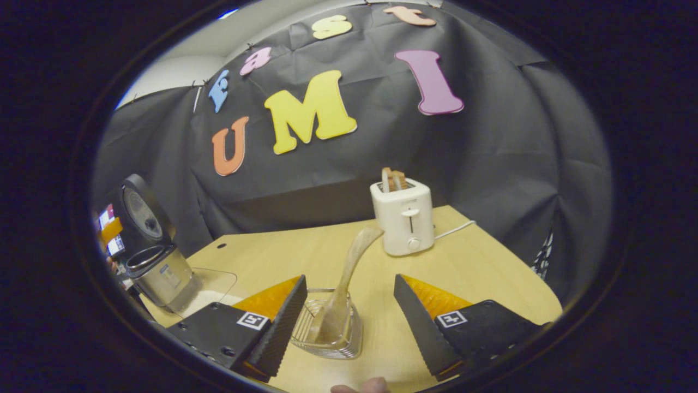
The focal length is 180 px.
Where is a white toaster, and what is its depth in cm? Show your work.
Position in the image: (401, 206)
Opposite edges: (377, 221), (431, 211)
Size in the image = sqrt((431 - 377)^2 + (221 - 211)^2) = 55 px
Real size ≈ 12.2 cm
Depth = focal length * real size / size in the image = 180 * 12.2 / 55 = 39.9 cm
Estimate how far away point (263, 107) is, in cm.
61.3
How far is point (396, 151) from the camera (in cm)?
54.5
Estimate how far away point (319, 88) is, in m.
0.511
